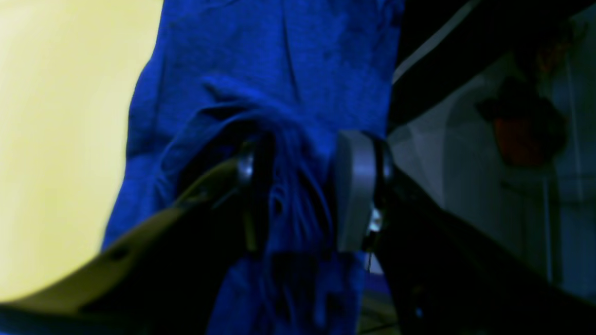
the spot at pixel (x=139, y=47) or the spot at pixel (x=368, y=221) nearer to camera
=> The spot at pixel (x=368, y=221)
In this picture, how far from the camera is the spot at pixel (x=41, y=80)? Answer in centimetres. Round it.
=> Approximately 18 cm
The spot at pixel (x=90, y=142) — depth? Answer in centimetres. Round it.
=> Approximately 18 cm
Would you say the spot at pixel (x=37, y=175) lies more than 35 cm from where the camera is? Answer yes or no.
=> No
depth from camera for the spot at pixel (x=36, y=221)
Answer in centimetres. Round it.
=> Approximately 16 cm
